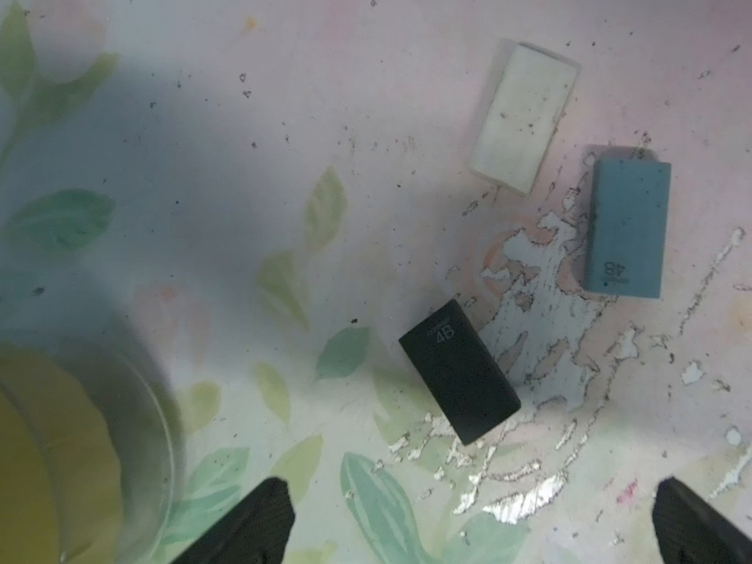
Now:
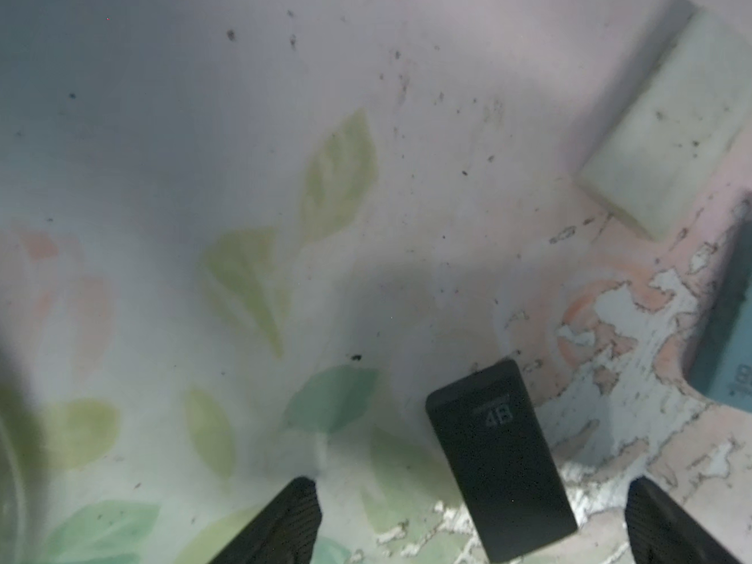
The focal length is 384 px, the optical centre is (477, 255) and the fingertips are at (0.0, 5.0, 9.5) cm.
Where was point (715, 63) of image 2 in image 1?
[530, 74]
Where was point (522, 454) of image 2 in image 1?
[467, 357]
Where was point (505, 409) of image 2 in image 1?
[448, 328]
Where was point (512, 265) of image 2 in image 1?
[441, 236]
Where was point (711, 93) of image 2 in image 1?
[532, 92]
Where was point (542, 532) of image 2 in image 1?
[496, 414]
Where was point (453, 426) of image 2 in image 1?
[416, 347]
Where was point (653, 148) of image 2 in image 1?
[503, 136]
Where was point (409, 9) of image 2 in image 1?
[348, 100]
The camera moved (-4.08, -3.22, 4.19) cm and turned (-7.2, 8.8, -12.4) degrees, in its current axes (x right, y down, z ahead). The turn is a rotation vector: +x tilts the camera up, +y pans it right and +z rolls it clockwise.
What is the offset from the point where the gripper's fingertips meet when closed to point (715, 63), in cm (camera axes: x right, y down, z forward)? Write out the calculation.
In image 1: (530, 74)
Lens distortion: small
Without the rotation = (530, 74) rotated by (7.2, -8.8, 12.4) degrees = (517, 26)
Shift in x = 517 − 715 = -198 px
Pixels from centre = 517 − 477 = 40 px
Depth = (focal length × move right − pixels from centre × move ahead) / shift = (384 × (-4.08) − 40 × 4.19) / (-198) = (-1566.72 − 167.6) / (-198) = -1734.32 / (-198) = 8.8 cm
Right of the camera ≈ 5.5 cm
Down from the camera ≈ -4.1 cm
Offset = (right, down, depth) − fingertips = (5.5, -4.1, 8.8) − (0.0, 5.0, 9.5) = (5.5, -9.1, -0.7) cm
Would closing now pinch that exact spot? no
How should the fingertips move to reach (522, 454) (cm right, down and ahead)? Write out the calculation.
In image 1: (467, 357)
Lens distortion: small
Without the rotation = (467, 357) rotated by (7.2, -8.8, 12.4) degrees = (392, 298)
Shift in y = 298 − 454 = -156 px
Pixels from centre = 298 − 255 = 43 px
Depth = (focal length × move down − pixels from centre × move ahead) / shift = (384 × (-3.22) − 43 × 4.19) / (-156) = (-1236.48 − 180.17) / (-156) = -1416.65 / (-156) = 9.1 cm
Right of the camera ≈ 1.1 cm
Down from the camera ≈ 4.4 cm
Offset = (right, down, depth) − fingertips = (1.1, 4.4, 9.1) − (0.0, 5.0, 9.5) = (1.1, -0.6, -0.4) cm
Would closing now pinch that exact spot? yes
